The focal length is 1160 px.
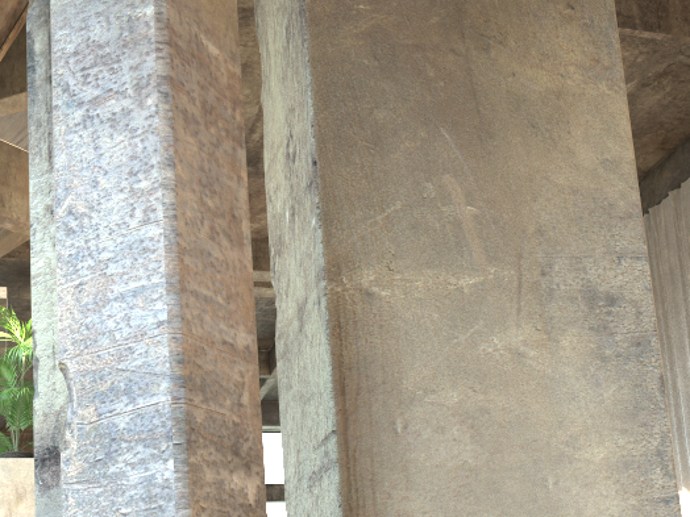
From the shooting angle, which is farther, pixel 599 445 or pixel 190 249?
pixel 599 445

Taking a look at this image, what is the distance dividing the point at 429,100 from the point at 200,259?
1410mm

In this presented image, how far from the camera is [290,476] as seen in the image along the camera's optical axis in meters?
3.68

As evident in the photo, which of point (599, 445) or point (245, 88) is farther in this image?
point (245, 88)

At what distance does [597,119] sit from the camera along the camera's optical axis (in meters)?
3.90

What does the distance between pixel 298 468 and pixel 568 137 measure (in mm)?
1375

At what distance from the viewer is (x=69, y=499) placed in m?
2.39

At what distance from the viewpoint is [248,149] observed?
16510 millimetres

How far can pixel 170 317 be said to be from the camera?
2412mm

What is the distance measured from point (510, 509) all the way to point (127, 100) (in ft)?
5.07

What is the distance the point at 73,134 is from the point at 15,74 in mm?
5617

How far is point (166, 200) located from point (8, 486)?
809 cm

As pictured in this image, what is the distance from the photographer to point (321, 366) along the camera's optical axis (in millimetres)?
3362

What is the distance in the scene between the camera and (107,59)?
271cm

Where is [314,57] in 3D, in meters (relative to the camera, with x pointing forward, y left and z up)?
(3.68, 0.09, 0.59)

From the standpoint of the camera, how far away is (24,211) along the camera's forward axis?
974 centimetres

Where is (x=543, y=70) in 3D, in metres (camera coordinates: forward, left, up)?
(3.91, -0.64, 0.60)

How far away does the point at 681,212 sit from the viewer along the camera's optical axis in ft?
54.7

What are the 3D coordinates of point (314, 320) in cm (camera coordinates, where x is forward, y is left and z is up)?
(347, 9, -18)

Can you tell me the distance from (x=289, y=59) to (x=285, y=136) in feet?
0.76

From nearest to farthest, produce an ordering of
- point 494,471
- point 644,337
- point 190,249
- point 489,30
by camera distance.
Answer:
1. point 190,249
2. point 494,471
3. point 644,337
4. point 489,30

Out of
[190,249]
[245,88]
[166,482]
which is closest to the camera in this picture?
[166,482]
